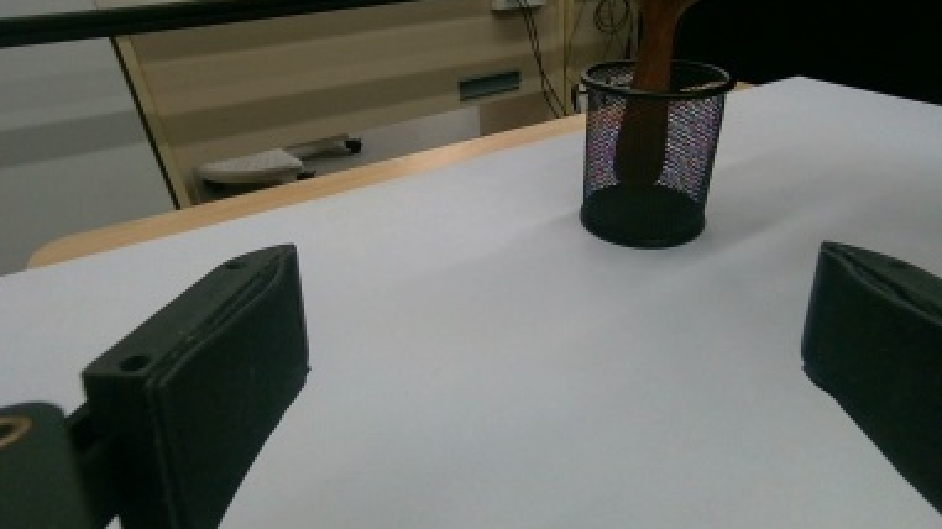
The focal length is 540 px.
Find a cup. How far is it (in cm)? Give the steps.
Position in the image: (646, 191)
Opposite edges: (587, 154), (713, 154)
Size in pixels = 713 - 587 = 126 px
True size ≈ 7.4 cm
Depth = focal length · true size / size in pixels = 540 · 7.4 / 126 = 31.7 cm
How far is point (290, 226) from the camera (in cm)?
38.1
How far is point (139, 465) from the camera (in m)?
0.057
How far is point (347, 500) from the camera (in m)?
0.193
